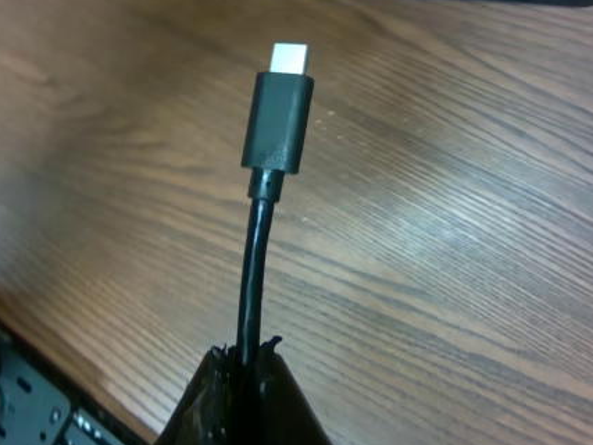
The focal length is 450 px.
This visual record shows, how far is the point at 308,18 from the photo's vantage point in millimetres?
346

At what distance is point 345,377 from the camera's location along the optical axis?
1.036ft

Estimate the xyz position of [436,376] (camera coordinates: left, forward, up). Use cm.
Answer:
(-9.1, 30.6, -10.0)

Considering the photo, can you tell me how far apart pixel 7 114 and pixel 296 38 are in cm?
27.4

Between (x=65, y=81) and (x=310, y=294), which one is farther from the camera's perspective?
(x=65, y=81)

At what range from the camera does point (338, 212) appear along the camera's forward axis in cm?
32.7

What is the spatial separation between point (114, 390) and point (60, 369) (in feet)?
0.173

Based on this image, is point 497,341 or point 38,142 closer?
point 497,341

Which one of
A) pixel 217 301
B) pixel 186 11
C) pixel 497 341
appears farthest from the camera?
pixel 186 11

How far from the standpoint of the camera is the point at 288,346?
1.065 ft

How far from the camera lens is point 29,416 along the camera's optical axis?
0.332 m

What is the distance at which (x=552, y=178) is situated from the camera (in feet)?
1.001

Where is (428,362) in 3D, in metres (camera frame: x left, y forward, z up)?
(-0.086, 0.308, -0.092)

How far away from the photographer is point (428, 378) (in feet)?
1.006

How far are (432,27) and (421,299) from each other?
0.193 metres

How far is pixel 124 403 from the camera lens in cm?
34.3

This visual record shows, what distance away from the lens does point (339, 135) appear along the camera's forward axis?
1.092 feet

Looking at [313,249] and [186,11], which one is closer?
[313,249]

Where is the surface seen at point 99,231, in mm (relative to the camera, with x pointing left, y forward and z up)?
(164, 361, -8)

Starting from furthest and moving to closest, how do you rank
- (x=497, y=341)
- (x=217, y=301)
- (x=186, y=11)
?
1. (x=186, y=11)
2. (x=217, y=301)
3. (x=497, y=341)

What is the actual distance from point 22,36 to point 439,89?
373 mm

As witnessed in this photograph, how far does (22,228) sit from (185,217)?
15.6 centimetres

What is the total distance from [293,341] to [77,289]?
18.5 centimetres
